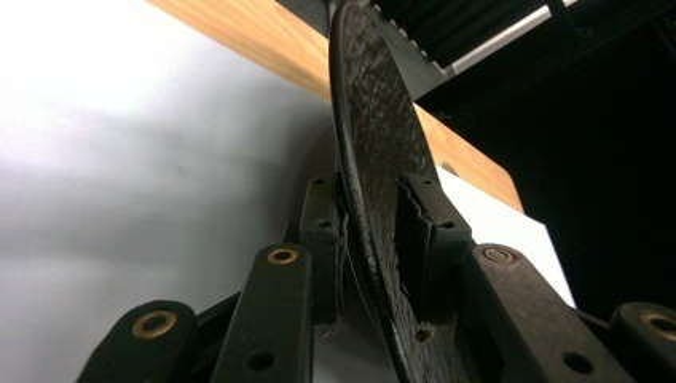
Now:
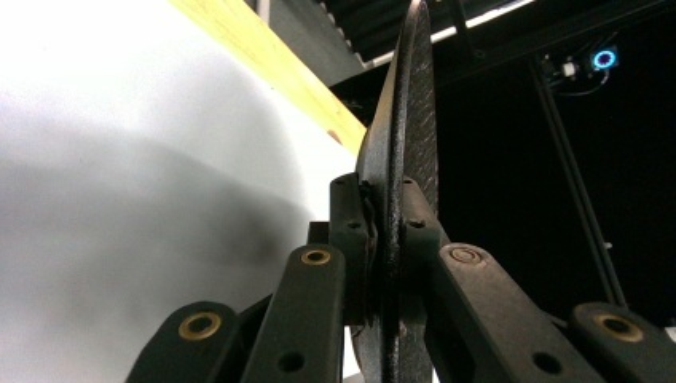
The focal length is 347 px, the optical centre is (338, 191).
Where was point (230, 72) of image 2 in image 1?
hidden
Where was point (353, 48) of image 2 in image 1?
[429, 57]
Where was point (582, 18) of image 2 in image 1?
out of view
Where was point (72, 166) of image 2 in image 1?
[215, 294]
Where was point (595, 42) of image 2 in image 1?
out of view
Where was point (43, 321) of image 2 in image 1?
out of view
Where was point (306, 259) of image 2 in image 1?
on the gripper
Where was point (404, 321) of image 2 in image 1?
on the gripper
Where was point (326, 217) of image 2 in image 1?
hidden
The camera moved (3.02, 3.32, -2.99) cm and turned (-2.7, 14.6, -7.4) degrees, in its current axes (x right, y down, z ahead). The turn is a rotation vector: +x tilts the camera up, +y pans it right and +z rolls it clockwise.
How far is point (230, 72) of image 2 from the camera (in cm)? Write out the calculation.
In image 1: hidden, so can't triangulate
Estimated depth ≈ 24.3 cm
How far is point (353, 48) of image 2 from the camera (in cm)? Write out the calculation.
In image 1: (429, 57)
Lens distortion: small
Without the rotation = (429, 57) rotated by (2.7, -14.6, 7.4) degrees = (357, 51)
Disparity in x = 357 - 353 = 4 px, too small to triangulate
Estimated depth ≈ 250.1 cm
